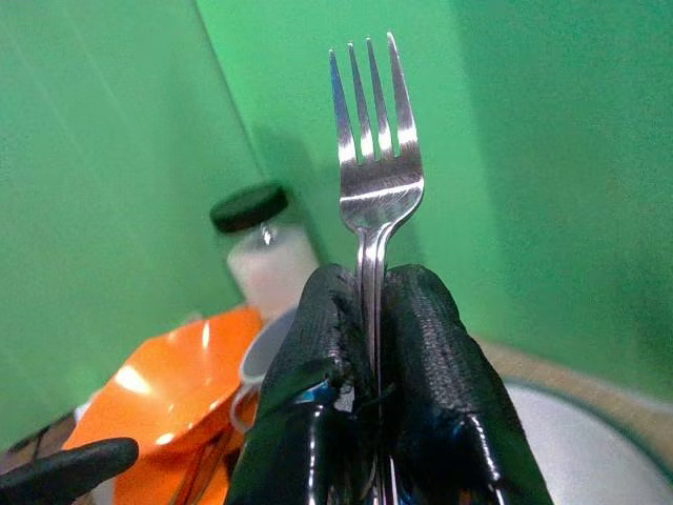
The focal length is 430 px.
- the fork located at (373, 168) depth: 12 cm.
- spatial distance the surface at (219, 56) to the fork located at (373, 168): 47 cm.
- additional distance the surface at (133, 32) beyond the surface at (648, 113): 30 cm.
- deeper object, the surface at (219, 56) vs the surface at (465, 107): The surface at (219, 56).
- the surface at (480, 108) depth (from camera): 26 cm.
- camera depth of the surface at (315, 137): 43 cm.
